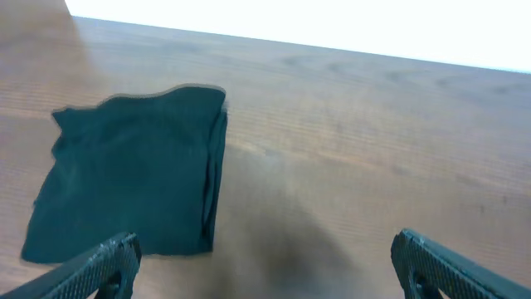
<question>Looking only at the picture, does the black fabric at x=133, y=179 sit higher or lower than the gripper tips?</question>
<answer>higher</answer>
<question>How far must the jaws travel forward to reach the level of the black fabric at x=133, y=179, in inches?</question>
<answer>5.5 in</answer>
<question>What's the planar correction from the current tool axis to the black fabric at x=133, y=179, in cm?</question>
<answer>12.3 cm to the left and 6.2 cm down</answer>
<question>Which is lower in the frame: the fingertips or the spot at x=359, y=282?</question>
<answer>the spot at x=359, y=282</answer>
